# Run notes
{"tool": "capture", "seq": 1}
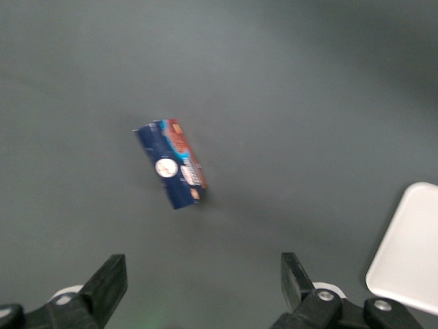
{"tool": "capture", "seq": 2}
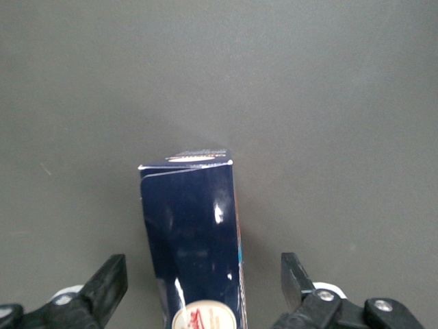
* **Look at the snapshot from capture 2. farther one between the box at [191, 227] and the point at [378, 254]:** the point at [378, 254]
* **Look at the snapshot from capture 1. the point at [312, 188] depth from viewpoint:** 21 inches
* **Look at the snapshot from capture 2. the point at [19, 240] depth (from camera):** 9 inches
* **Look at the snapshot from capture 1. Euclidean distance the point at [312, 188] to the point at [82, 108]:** 18 inches
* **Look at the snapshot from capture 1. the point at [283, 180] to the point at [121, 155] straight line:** 12 inches
